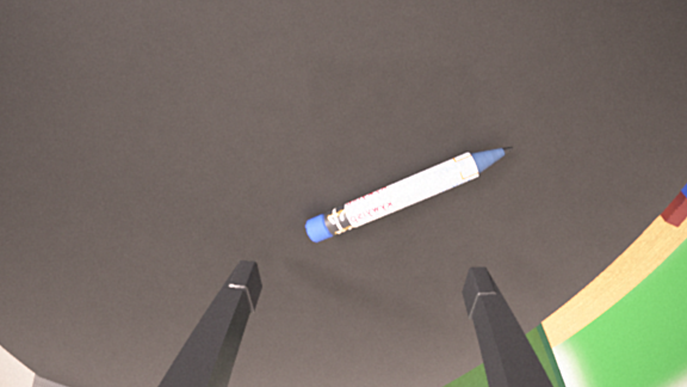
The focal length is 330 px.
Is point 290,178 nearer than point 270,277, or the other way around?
point 290,178

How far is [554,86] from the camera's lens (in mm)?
111

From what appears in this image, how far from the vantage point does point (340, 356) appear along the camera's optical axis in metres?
0.276

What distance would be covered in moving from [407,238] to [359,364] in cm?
19.8

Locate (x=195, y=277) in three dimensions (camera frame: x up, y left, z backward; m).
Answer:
(-0.048, 0.086, -0.174)

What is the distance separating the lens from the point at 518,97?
0.115 metres

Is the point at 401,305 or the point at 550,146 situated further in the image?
the point at 401,305

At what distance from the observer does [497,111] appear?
0.390 feet

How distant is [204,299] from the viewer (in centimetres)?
19.1

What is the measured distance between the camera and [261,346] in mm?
248

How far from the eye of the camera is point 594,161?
14.2 cm

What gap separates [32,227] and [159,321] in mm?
117

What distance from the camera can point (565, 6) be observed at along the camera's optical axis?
0.289 ft

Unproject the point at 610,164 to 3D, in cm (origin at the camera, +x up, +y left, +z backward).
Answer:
(1.7, -14.9, -14.4)

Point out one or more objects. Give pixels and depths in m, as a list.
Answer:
- pen [402,194]: 0.132 m

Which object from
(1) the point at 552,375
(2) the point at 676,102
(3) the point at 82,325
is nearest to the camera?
(2) the point at 676,102

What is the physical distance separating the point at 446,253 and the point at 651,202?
0.178 meters

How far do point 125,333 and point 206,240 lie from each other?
17.1cm
